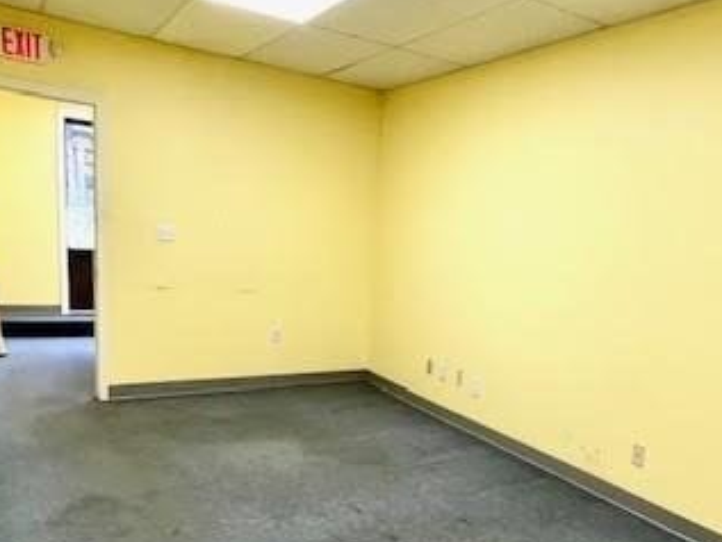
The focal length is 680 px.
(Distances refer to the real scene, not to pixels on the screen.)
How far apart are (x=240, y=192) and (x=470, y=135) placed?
1.78 metres

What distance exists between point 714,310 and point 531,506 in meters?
1.27

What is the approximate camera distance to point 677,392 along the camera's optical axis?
2.94m

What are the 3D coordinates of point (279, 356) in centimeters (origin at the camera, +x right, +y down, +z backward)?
(-62, 70, -551)

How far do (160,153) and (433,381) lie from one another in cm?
245

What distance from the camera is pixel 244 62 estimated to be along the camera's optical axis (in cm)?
520

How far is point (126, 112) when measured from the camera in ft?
16.0

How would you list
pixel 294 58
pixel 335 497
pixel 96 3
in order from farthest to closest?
pixel 294 58 > pixel 96 3 > pixel 335 497

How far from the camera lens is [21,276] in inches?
301

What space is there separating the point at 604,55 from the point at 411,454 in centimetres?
241

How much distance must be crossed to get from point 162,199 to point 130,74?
81 centimetres

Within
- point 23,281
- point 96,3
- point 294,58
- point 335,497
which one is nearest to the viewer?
point 335,497

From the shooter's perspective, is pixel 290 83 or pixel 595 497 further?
pixel 290 83

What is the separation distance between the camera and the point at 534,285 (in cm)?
393

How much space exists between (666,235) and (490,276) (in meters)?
1.40

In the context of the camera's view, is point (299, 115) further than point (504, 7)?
Yes

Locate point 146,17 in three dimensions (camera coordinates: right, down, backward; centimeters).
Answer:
(-118, -142, -432)

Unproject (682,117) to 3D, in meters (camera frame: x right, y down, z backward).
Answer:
(1.46, -0.69, -3.03)

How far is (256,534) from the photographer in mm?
2887

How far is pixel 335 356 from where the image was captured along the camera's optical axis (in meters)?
5.73

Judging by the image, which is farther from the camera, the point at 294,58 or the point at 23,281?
the point at 23,281

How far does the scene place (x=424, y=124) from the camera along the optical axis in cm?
512

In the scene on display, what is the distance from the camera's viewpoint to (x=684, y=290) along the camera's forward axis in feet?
9.68
